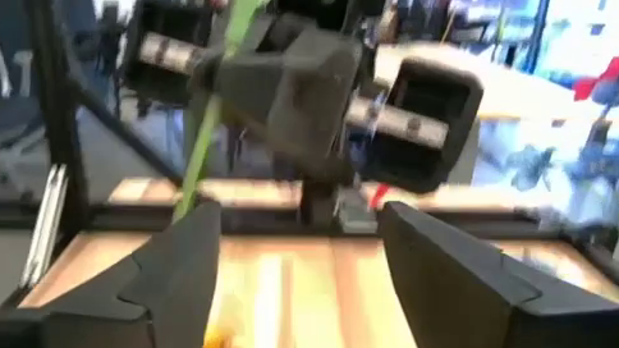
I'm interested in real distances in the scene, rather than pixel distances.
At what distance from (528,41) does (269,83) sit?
5167 mm

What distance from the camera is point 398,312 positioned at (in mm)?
495

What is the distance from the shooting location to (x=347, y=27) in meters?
0.219

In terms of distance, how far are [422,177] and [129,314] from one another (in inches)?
6.83

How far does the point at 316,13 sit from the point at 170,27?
80 millimetres

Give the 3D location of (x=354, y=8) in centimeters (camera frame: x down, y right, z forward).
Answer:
(-8.6, 2.3, 21.4)

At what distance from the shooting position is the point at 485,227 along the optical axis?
2.132ft

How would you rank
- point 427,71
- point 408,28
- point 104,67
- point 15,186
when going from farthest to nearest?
point 408,28, point 15,186, point 104,67, point 427,71

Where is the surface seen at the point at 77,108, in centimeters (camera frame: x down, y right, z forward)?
(-8.7, -30.9, 52.1)

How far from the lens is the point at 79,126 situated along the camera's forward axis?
1.763 ft

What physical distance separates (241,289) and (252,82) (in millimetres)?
407

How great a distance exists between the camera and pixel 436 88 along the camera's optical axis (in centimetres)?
19.9

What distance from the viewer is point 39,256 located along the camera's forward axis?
509 millimetres

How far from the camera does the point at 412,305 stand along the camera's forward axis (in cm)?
9.6

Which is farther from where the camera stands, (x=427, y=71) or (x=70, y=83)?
(x=70, y=83)

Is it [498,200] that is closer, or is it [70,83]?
[70,83]

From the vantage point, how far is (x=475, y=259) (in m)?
0.077

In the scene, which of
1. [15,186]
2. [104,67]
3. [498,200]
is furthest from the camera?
[15,186]

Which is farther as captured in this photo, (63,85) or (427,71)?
(63,85)

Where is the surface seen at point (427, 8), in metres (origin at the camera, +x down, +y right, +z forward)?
(-1.494, 1.059, 3.752)

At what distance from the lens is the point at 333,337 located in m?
0.454

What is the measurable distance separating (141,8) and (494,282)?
217mm

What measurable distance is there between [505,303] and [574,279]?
598 mm
